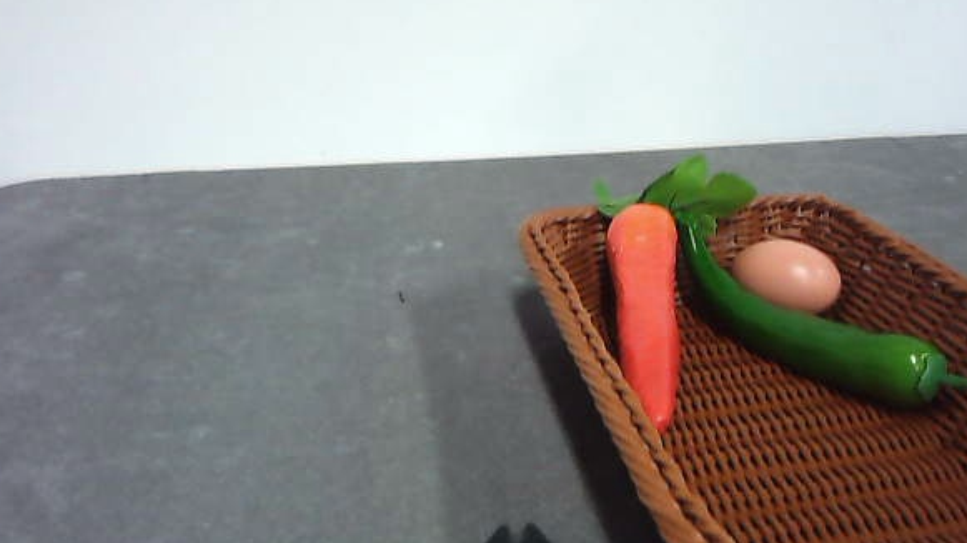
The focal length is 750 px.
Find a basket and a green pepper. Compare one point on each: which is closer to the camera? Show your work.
Basket: at (841, 528), depth ≈ 29.4 cm
Green pepper: at (892, 370), depth ≈ 33.6 cm
Compare the depths: 29.4 < 33.6
Closer to the camera: basket
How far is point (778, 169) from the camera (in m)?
0.72
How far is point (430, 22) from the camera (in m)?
0.68
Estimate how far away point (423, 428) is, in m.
0.37
